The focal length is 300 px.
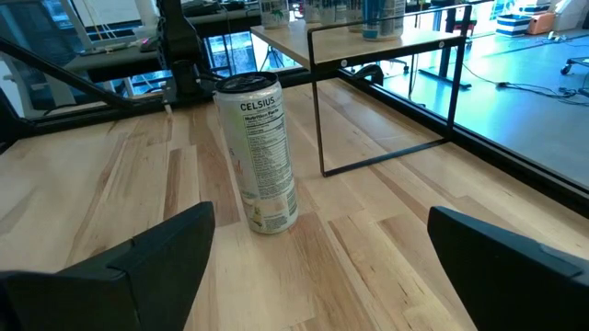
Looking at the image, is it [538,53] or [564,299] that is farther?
[538,53]

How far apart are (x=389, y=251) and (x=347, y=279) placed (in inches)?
2.04

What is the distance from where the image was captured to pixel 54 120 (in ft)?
2.098

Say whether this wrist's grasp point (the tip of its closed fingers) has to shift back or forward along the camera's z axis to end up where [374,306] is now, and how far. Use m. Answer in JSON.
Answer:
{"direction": "forward", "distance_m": 0.126}

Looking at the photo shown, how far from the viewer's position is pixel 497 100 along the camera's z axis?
263.0 centimetres

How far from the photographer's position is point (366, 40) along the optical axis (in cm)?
38.7

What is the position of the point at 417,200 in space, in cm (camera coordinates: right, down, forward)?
(13.2, 3.8, 33.6)

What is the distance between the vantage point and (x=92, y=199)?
40.6cm

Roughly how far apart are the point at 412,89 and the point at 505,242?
10.666 ft

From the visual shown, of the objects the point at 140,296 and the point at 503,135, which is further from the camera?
the point at 503,135

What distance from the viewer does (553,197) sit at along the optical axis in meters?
0.314

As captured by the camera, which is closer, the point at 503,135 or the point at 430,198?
the point at 430,198

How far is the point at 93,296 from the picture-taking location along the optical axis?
0.047 m

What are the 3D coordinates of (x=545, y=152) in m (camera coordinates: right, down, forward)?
(1.580, -0.095, 1.903)

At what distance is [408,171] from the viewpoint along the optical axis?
386 millimetres

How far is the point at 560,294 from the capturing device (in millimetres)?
63

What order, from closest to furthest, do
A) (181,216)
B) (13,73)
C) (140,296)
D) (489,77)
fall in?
(140,296) < (181,216) < (13,73) < (489,77)

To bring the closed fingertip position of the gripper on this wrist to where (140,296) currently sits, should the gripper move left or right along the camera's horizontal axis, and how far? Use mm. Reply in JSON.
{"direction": "left", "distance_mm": 43}

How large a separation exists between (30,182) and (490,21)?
4964mm

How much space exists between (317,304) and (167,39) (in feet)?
1.910

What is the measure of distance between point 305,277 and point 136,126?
0.526 metres

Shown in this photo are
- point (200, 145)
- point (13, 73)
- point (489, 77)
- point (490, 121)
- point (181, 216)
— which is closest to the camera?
point (181, 216)

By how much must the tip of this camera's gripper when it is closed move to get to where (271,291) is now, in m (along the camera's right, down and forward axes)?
(-0.035, 0.089, 0.147)

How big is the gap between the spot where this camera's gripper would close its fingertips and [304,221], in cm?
22.3

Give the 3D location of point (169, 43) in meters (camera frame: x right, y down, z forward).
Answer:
(-0.263, -0.249, 0.599)

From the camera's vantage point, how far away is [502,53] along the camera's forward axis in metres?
3.717

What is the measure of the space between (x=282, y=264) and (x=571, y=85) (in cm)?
358.6
